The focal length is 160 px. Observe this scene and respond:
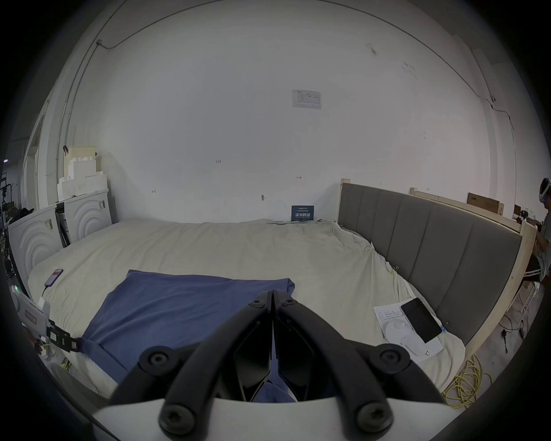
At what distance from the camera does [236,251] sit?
736 mm

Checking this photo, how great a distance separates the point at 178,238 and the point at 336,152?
4.150 feet

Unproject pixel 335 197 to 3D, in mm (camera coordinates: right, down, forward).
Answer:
(480, -190, 1251)

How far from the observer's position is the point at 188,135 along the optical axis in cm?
106.6

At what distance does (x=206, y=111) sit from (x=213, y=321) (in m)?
1.36

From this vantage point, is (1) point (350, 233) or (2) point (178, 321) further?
(1) point (350, 233)

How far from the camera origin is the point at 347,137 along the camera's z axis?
111.5 cm

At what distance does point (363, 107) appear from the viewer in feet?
3.39

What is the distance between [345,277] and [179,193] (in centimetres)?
131.0

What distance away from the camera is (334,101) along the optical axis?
3.364 ft

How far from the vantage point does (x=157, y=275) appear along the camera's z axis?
1.622ft

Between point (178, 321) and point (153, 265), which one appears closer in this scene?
point (178, 321)

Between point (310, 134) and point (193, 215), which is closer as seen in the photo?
point (310, 134)

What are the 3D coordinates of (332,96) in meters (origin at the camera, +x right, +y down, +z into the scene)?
(0.453, -1.002, 1.012)

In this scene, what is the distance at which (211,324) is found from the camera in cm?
34.2

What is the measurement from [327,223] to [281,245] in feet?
1.62

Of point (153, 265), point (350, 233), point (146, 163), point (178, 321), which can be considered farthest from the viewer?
point (146, 163)

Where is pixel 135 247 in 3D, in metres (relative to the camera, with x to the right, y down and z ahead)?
(-0.779, 0.144, 0.678)

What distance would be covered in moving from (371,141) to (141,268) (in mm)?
1735

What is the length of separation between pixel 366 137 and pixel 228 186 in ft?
3.95

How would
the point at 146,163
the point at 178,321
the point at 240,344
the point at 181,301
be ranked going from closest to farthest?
the point at 240,344 → the point at 178,321 → the point at 181,301 → the point at 146,163

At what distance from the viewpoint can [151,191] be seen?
117.2 cm

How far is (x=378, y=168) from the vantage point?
1.19 metres
